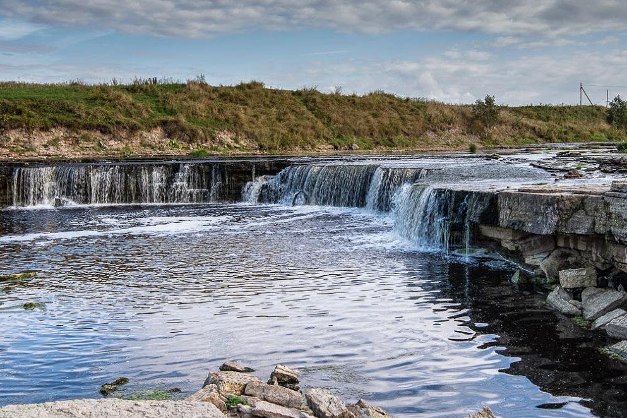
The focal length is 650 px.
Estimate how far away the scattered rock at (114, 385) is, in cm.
626.6
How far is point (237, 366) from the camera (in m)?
6.508
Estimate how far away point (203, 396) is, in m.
5.293
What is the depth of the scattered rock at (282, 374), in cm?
623.4
